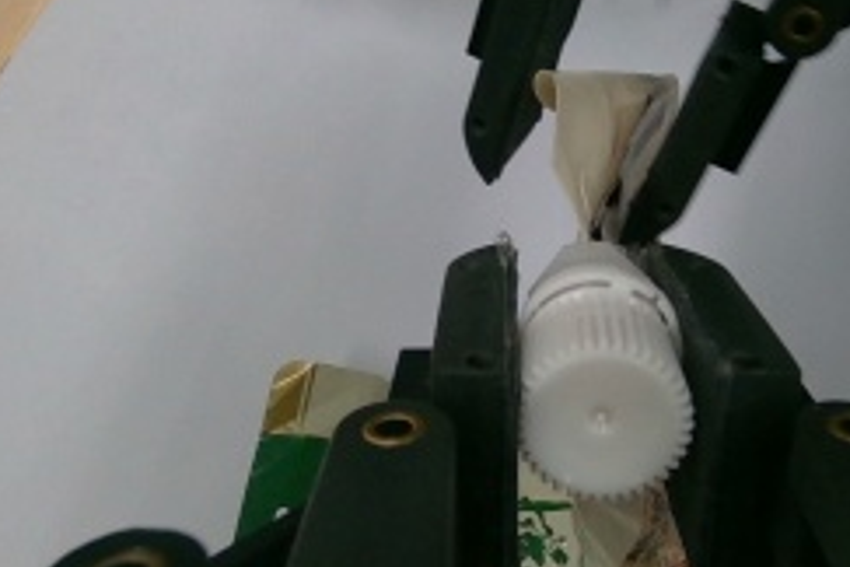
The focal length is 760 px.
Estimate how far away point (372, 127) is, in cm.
35.0
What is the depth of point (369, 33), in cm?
37.6
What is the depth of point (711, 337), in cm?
8.2
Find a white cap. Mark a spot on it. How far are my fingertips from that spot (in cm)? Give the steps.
Where the fingertips would meet: at (569, 309), depth ≈ 11.2 cm
White cap: at (606, 397), depth ≈ 8.3 cm
Ahead = object depth − fingertip depth = 8.3 − 11.2 = -2.9 cm
Right of the fingertips ≈ 0.1 cm
Down from the fingertips ≈ 0.8 cm
Total distance = √(ahead² + right² + down²) = √((-2.9)² + 0.1² + 0.8²) = 3.0 cm
